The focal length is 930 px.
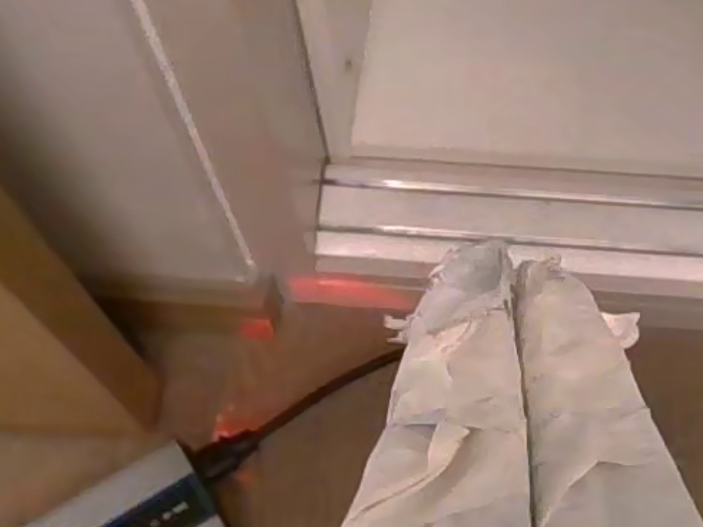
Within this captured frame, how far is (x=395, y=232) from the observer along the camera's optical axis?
740 mm

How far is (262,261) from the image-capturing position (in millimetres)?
721

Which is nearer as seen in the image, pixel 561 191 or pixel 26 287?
pixel 26 287

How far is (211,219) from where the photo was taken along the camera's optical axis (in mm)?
648

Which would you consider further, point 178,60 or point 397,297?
point 397,297

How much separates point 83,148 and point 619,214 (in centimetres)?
40.7

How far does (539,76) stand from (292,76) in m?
0.255

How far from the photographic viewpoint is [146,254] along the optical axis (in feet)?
2.296

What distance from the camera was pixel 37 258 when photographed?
0.535 meters

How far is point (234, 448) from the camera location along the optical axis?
2.344ft

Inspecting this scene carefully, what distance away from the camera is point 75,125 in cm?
56.0

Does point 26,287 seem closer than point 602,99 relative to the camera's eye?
Yes

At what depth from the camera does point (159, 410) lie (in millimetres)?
751

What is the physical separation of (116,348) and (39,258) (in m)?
0.130

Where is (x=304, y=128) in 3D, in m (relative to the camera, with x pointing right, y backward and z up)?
(-0.033, -0.680, 0.097)

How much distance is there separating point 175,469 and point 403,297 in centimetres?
22.7

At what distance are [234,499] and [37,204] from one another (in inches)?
10.29

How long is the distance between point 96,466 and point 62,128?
292 millimetres

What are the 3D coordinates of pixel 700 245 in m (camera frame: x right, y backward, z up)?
(0.275, -0.715, 0.014)

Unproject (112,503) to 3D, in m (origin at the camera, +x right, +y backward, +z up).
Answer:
(-0.171, -0.669, -0.172)

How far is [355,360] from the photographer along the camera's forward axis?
2.491 ft
